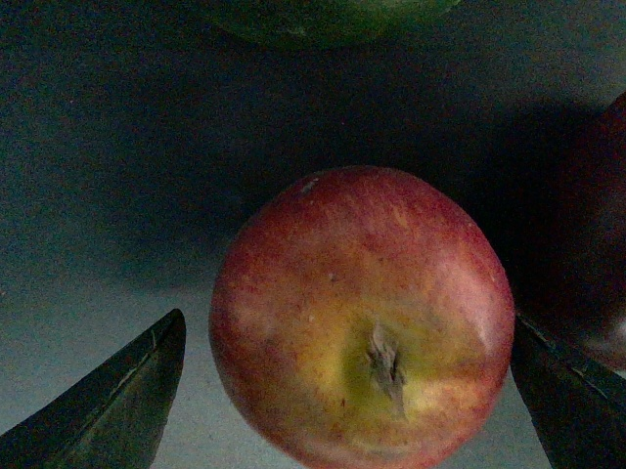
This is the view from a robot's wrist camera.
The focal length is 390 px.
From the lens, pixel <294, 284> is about 0.072 metres away.
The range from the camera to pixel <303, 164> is 0.134 metres.
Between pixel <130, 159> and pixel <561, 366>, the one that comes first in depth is pixel <561, 366>.
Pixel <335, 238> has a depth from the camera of 0.072 metres.
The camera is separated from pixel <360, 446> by 0.071 metres.
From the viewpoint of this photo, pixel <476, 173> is 0.142 metres away.
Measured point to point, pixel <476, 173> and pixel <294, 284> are 0.100 metres apart.
